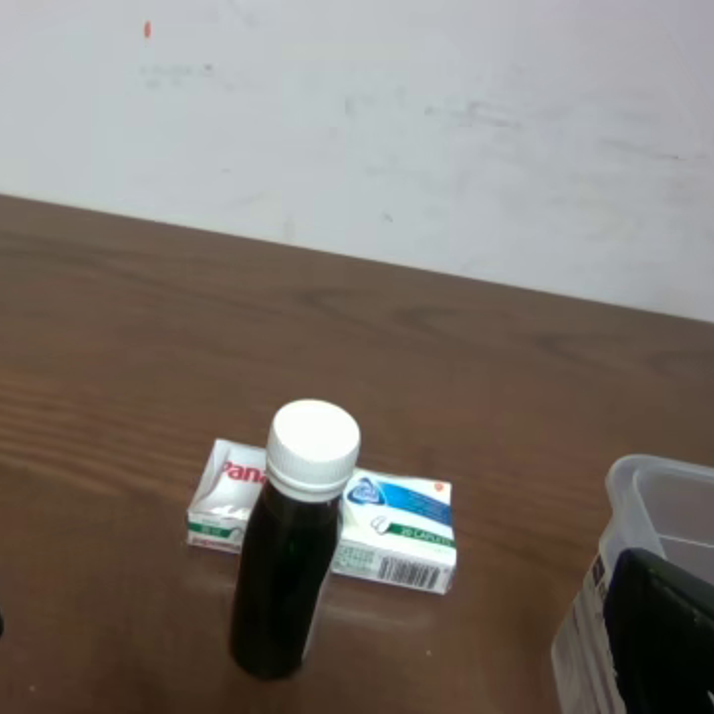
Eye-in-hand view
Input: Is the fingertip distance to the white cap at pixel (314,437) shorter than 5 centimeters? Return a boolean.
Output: False
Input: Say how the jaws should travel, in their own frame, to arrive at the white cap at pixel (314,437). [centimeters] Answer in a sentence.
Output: Using the gripper's own axes, the move from the fingertips to the white cap at pixel (314,437) is 1.0 centimeters to the right, 4.2 centimeters down and 10.6 centimeters forward.
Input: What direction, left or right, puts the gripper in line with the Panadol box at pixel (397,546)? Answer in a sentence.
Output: For the Panadol box at pixel (397,546), it's right.
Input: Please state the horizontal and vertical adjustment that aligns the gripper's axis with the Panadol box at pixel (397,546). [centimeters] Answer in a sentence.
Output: Shift 5.0 centimeters to the right and 12.5 centimeters down.
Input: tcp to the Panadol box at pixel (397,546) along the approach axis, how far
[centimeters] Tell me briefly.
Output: Approx. 14.6 centimeters.
